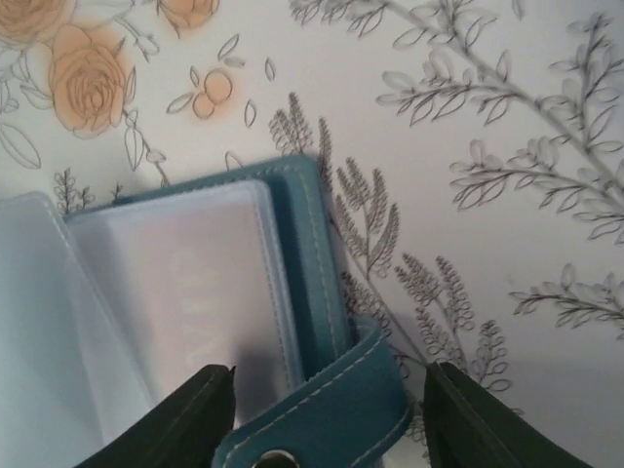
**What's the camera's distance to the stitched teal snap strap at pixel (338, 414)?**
I'd estimate 8 cm.

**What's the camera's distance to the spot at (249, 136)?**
I'd estimate 11 cm.

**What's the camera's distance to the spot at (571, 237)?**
I'd estimate 9 cm.

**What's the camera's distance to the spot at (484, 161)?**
I'd estimate 9 cm.

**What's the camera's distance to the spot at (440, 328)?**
I'd estimate 10 cm.

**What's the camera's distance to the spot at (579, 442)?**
I'd estimate 9 cm.

